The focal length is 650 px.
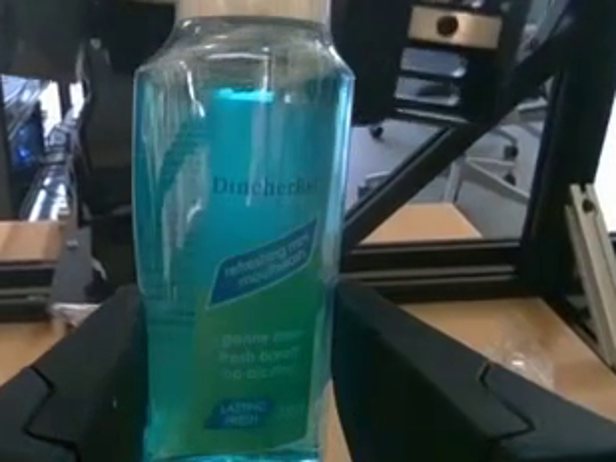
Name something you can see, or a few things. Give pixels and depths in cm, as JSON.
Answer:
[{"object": "small teal bottle", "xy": [246, 204], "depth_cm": 8.8}]

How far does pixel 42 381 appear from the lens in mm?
67

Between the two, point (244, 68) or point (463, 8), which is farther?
point (463, 8)

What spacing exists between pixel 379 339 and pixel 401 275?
0.51 meters

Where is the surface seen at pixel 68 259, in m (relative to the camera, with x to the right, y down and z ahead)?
(-0.214, 0.027, 0.555)

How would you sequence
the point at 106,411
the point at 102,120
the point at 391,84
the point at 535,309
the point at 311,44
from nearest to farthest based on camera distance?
the point at 106,411 → the point at 311,44 → the point at 391,84 → the point at 102,120 → the point at 535,309

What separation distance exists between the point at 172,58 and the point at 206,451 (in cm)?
5.7

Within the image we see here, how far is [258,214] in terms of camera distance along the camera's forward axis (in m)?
0.09

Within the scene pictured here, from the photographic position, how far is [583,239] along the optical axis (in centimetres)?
55.2

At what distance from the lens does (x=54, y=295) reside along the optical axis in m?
0.52

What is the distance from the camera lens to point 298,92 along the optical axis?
0.09m

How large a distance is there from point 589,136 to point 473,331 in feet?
0.58

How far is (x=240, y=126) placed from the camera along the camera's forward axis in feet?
0.28

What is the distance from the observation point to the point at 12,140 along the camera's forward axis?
2.01 meters

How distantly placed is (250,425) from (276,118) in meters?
0.04

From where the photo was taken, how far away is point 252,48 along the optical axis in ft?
0.29

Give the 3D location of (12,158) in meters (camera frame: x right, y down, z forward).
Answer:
(-0.970, -0.238, 1.991)

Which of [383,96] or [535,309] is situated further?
[535,309]
